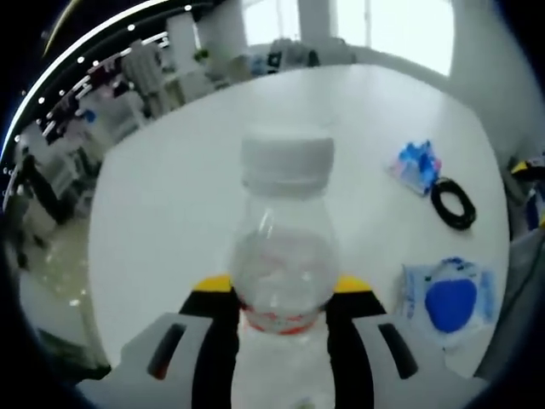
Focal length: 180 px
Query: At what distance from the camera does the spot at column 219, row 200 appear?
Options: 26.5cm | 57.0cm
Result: 26.5cm
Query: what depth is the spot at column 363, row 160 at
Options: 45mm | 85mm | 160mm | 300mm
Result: 300mm
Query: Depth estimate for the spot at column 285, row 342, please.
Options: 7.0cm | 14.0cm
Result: 14.0cm
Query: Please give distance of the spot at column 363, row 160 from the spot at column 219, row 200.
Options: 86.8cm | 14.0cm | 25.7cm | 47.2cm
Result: 25.7cm
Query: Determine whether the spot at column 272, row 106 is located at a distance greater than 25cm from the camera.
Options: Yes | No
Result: Yes
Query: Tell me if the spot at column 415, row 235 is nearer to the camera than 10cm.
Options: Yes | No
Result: No
